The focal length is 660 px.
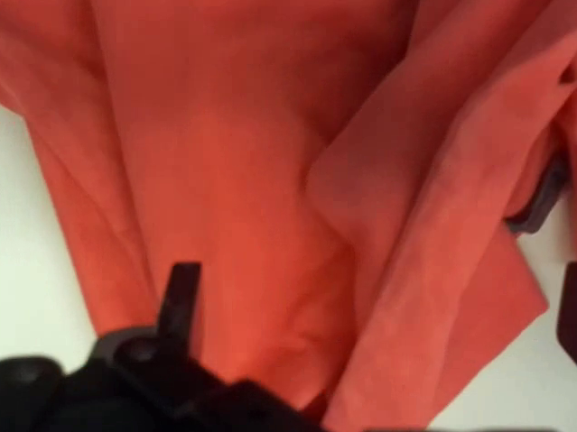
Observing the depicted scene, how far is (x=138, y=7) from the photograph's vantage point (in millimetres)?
240

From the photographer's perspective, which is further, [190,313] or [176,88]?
[176,88]

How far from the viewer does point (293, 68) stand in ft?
0.880

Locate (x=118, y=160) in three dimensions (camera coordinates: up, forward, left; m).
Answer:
(0.022, 0.254, 0.066)

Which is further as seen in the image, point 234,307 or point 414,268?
point 234,307

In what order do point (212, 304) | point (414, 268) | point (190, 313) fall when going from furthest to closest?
1. point (212, 304)
2. point (414, 268)
3. point (190, 313)

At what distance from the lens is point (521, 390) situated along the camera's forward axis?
14.39 inches

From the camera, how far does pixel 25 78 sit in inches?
9.18

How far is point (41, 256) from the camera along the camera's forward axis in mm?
270

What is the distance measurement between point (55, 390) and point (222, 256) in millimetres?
165

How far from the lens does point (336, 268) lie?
287 mm

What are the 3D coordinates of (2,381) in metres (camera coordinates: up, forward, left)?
(-0.026, 0.103, 0.046)

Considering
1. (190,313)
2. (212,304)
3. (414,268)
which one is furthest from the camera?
(212,304)

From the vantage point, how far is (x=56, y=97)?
240 mm

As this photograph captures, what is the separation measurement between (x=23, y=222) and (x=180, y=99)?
0.269 ft

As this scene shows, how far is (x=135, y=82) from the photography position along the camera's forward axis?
9.62 inches

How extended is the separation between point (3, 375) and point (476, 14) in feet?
0.671

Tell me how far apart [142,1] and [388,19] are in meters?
0.102

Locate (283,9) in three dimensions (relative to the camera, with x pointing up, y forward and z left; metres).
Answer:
(0.082, 0.261, 0.002)

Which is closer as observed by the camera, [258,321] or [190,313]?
[190,313]

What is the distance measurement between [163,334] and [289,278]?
161 millimetres

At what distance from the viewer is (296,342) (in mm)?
287
